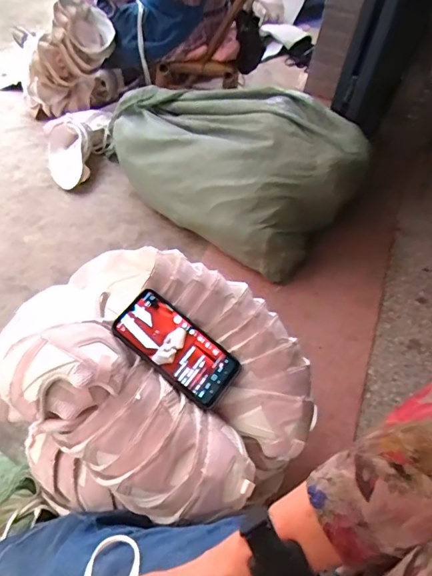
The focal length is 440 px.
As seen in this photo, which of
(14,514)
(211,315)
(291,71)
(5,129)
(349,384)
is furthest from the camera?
(291,71)

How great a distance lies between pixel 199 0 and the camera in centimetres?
142.5

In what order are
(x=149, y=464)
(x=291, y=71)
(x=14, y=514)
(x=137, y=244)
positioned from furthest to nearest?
1. (x=291, y=71)
2. (x=137, y=244)
3. (x=14, y=514)
4. (x=149, y=464)

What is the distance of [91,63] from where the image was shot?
5.123 feet

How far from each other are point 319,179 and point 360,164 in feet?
0.565

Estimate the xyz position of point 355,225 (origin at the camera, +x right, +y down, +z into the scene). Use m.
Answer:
(0.417, -0.188, 1.321)

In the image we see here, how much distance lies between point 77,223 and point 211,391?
969 millimetres

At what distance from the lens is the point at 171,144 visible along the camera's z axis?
1.200 meters

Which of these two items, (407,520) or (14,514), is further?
(14,514)

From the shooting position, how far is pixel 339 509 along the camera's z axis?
28.7 centimetres

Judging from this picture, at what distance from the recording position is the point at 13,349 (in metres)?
0.533

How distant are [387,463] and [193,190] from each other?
0.991 meters

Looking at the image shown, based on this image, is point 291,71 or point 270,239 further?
point 291,71

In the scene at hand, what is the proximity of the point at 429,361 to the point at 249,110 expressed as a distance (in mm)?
808

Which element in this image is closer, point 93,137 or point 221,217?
point 221,217

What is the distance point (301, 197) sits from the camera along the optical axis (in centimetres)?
116.6

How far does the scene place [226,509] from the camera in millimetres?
510

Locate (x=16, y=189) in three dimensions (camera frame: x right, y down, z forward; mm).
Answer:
(-654, -324, 1449)

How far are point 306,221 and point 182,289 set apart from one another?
673mm

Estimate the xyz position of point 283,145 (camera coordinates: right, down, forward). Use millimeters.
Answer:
(170, -359, 1111)

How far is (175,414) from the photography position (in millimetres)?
529

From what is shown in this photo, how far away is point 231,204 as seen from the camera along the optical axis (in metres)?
1.143

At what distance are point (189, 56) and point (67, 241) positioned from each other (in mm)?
791
